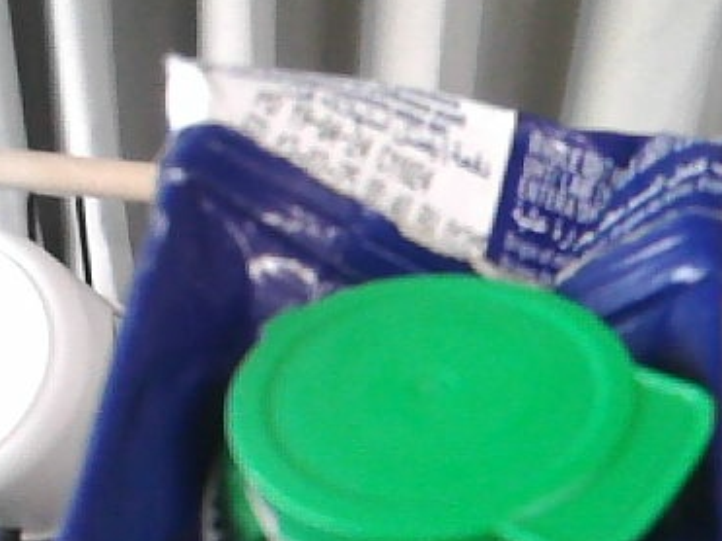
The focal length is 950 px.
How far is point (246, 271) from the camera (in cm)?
7.8
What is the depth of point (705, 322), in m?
0.07
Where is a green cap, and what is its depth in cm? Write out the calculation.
Pixel: (434, 429)
Edge pixels: (226, 430), (711, 430)
Apparent size = 711 − 226 = 485 px
Physical size ≈ 3.4 cm
Depth = focal length × physical size ÷ apparent size = 950 × 3.4 ÷ 485 = 6.7 cm
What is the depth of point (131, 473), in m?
0.07
